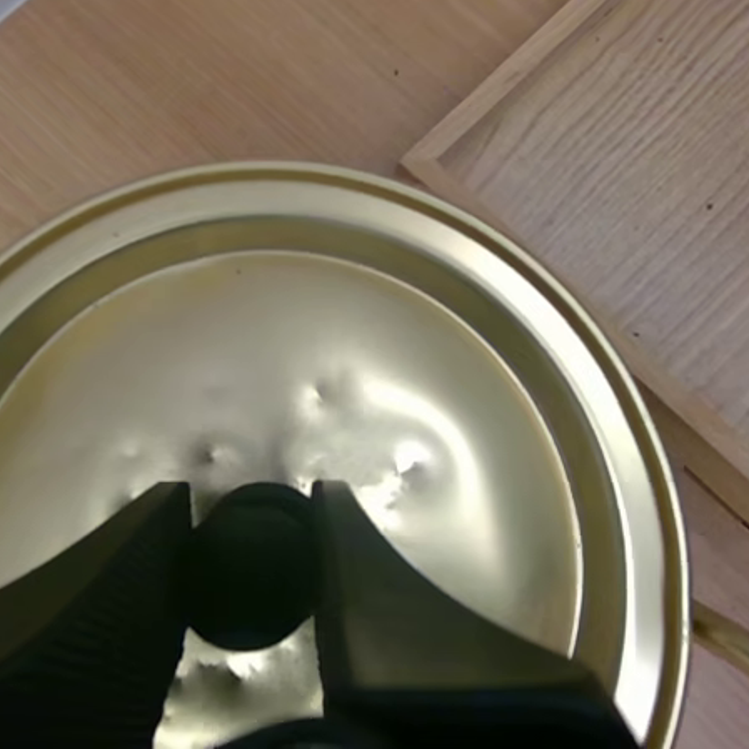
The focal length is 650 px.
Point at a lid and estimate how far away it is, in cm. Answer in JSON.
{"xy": [279, 351], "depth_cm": 14.2}
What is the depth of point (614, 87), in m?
0.219
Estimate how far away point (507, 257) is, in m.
0.141
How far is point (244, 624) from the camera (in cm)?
11.5
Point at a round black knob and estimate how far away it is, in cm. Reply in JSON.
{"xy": [252, 579], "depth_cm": 11.6}
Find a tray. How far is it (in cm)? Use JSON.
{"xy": [644, 167], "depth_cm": 21.4}
